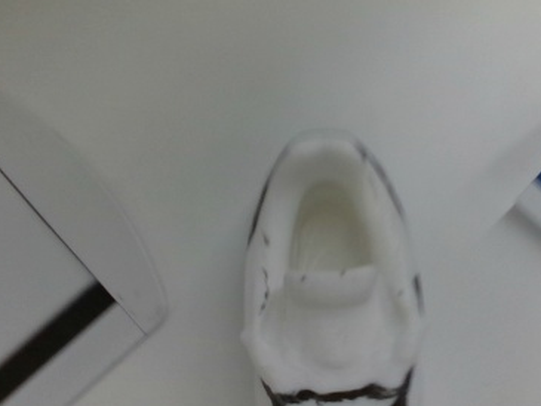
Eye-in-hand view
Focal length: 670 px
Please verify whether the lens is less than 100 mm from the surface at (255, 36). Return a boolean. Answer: False
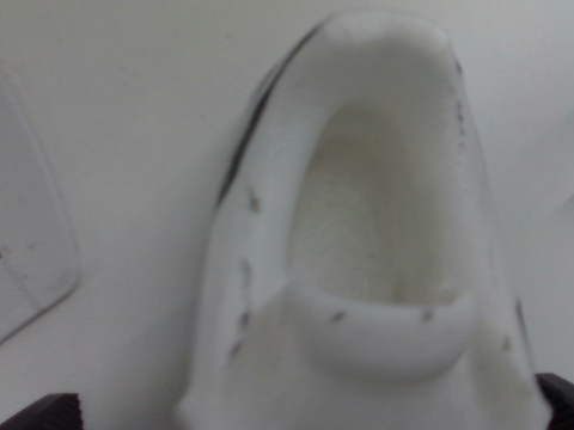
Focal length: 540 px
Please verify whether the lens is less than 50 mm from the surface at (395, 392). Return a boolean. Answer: False
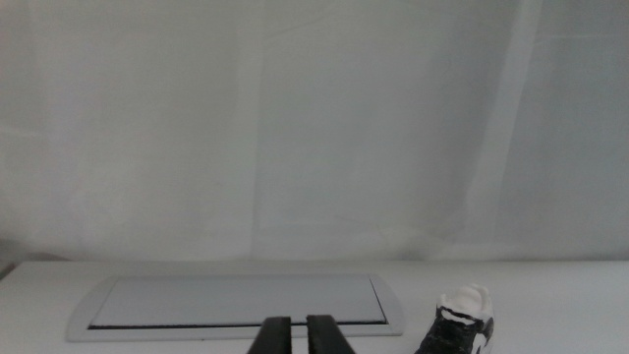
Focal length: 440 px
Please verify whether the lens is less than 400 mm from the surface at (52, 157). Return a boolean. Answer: False
